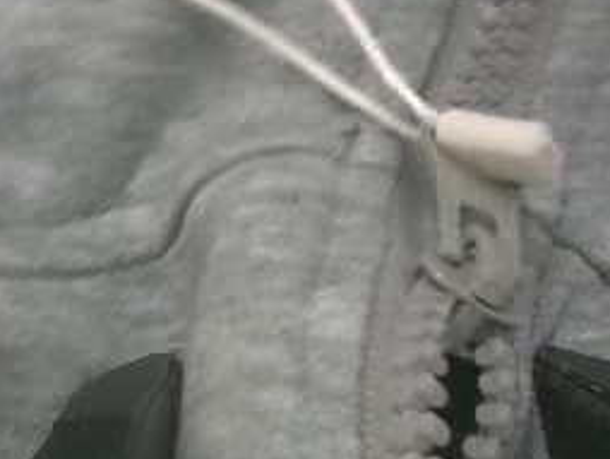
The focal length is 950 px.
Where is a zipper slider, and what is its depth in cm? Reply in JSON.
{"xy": [488, 157], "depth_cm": 9.8}
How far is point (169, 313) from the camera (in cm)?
10.5
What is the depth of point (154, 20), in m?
0.117
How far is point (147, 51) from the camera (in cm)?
11.5
